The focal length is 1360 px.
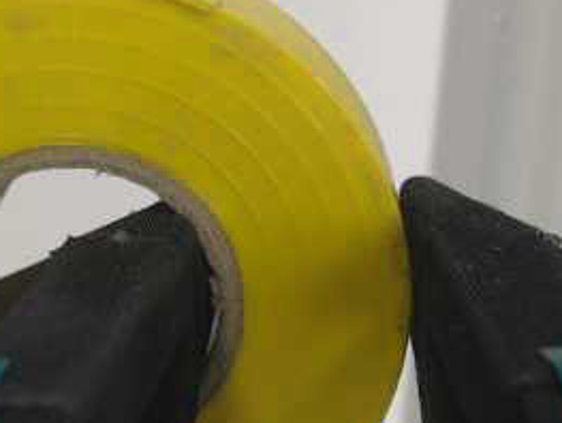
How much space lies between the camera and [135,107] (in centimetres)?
13.5

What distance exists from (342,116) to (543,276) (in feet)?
0.098

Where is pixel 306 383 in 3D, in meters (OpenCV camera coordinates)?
(0.003, 0.019, 0.147)

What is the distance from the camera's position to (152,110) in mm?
135

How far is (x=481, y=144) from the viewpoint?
0.321m

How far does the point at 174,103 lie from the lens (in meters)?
0.135

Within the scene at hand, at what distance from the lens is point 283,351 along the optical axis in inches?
5.74

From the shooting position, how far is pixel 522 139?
31.5cm

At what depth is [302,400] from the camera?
14.8cm

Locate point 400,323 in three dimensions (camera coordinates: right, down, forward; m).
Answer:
(0.013, 0.012, 0.145)

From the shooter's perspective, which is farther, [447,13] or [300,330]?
[447,13]

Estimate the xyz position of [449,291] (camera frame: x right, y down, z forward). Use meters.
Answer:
(0.015, 0.007, 0.118)

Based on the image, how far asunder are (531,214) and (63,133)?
19.3 centimetres

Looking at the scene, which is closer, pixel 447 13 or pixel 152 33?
pixel 152 33

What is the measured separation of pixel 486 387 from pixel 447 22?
22.5 cm

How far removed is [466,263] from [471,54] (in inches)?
7.93

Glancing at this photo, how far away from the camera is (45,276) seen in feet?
0.404

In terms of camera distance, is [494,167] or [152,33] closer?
[152,33]

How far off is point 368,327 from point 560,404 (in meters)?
0.058

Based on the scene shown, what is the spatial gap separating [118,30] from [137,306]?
0.031 m

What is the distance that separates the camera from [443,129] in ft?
1.052
